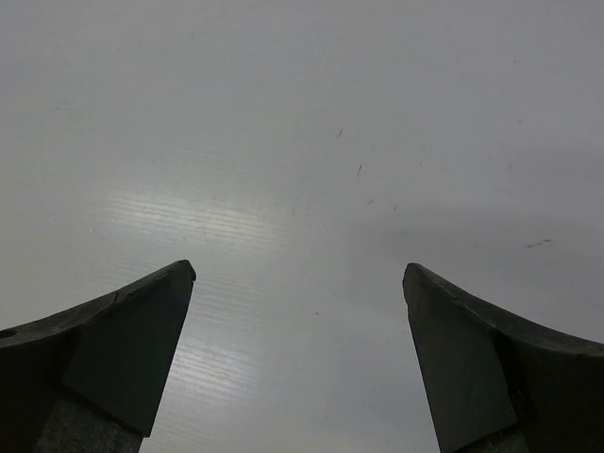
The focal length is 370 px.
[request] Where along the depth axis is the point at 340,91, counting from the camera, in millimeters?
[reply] Approximately 325 millimeters.
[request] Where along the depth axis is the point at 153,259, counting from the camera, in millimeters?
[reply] Approximately 318 millimeters.
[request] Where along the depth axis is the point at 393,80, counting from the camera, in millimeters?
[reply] Approximately 321 millimeters.
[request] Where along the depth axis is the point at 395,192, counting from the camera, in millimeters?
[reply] Approximately 304 millimeters.
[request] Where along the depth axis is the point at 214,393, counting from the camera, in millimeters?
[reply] Approximately 293 millimeters.
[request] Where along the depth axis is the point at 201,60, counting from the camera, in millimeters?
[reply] Approximately 346 millimeters.
